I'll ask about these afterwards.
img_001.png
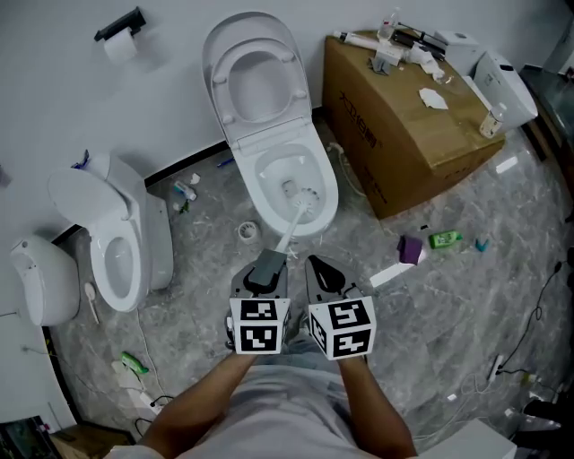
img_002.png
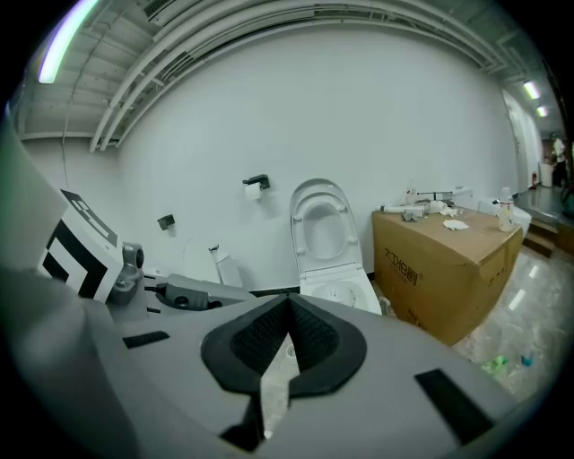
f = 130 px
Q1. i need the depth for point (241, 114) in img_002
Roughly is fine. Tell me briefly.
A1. It's about 0.87 meters away.

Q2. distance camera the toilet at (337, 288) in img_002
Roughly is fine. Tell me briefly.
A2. 0.71 meters from the camera.

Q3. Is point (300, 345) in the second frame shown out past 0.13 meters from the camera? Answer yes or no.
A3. No.

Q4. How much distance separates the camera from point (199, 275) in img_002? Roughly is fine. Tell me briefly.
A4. Point (199, 275) in img_002 sits about 0.92 meters away.

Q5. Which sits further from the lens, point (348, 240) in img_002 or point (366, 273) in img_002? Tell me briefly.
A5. Point (366, 273) in img_002, by depth.

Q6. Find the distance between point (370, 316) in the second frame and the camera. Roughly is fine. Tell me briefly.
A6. About 0.06 meters.

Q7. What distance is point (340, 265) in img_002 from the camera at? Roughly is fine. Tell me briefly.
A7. The depth is 0.76 meters.

